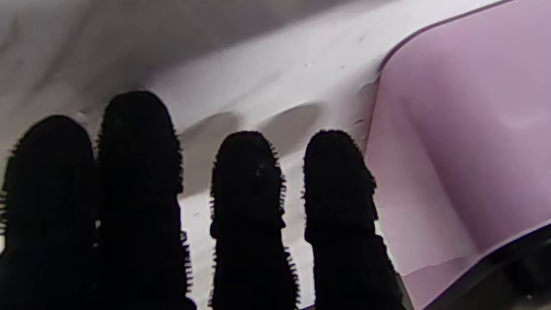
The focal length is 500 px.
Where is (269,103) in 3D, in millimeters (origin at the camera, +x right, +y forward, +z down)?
(-2, 146, -15)

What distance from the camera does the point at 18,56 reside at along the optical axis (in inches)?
3.88

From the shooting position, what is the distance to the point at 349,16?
126 mm

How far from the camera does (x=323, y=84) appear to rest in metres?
0.147

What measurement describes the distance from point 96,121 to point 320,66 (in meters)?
0.062

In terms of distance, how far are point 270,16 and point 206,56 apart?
0.018m

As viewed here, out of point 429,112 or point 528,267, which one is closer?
point 528,267

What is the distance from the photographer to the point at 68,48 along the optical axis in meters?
0.101

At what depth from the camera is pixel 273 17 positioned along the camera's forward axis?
116 millimetres

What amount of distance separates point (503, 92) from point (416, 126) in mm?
22

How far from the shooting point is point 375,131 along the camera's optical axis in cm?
16.1

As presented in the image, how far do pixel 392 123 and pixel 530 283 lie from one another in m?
0.056

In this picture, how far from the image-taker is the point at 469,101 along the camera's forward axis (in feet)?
0.407

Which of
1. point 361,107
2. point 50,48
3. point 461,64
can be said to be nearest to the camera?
point 50,48

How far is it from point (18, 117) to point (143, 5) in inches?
1.68

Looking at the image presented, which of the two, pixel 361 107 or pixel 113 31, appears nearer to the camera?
pixel 113 31

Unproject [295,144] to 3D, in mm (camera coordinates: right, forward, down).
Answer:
(7, 171, -4)

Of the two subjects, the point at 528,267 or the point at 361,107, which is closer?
the point at 528,267

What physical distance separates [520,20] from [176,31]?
0.089 metres

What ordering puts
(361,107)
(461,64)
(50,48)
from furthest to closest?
(361,107)
(461,64)
(50,48)

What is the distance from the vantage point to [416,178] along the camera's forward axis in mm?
136

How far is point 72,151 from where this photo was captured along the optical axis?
8.2 cm

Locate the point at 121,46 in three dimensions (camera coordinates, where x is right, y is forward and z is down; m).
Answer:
(-0.034, 0.106, -0.024)
